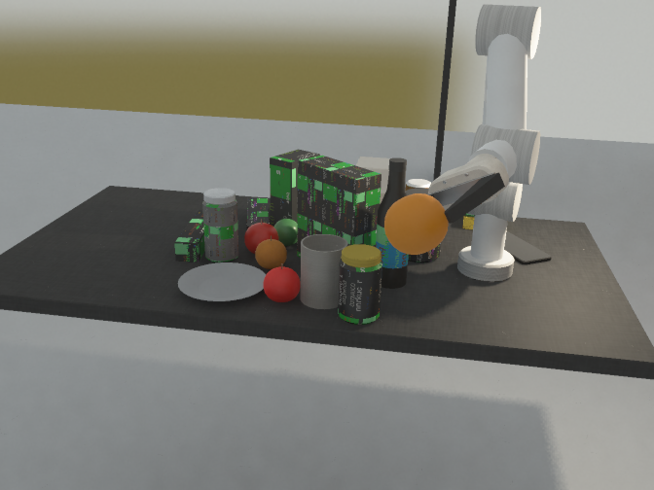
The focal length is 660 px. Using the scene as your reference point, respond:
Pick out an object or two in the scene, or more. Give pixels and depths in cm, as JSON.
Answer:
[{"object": "box", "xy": [337, 200], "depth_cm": 118.2}, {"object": "ball", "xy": [286, 231], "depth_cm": 132.7}, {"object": "plate", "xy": [222, 282], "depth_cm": 118.8}, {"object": "phone", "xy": [524, 251], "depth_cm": 134.5}]

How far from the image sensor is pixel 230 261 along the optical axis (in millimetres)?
1274

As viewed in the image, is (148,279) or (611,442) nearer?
(148,279)

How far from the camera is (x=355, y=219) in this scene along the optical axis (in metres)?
1.160

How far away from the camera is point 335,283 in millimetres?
1098

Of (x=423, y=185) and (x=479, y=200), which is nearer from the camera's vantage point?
(x=479, y=200)

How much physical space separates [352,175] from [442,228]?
0.426m

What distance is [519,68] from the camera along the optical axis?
0.993 meters

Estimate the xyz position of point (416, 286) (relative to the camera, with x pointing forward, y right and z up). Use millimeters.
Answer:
(1201, 163, -75)

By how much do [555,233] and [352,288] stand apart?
0.640m

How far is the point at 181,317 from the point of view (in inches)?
42.85

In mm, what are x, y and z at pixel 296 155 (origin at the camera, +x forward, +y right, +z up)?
(1385, -64, 189)

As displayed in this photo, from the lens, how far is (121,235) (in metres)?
1.391

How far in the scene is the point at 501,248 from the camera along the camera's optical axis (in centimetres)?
122.7

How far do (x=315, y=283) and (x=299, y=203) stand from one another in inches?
8.93

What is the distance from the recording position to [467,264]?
1.230 m

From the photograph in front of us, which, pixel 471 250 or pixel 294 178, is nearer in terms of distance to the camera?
pixel 471 250

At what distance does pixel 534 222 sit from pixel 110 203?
1.002m
